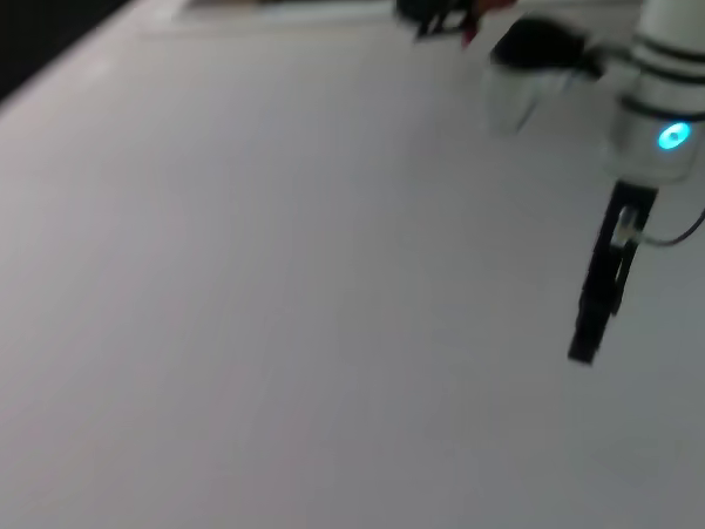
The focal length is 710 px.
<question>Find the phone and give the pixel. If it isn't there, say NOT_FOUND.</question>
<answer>NOT_FOUND</answer>
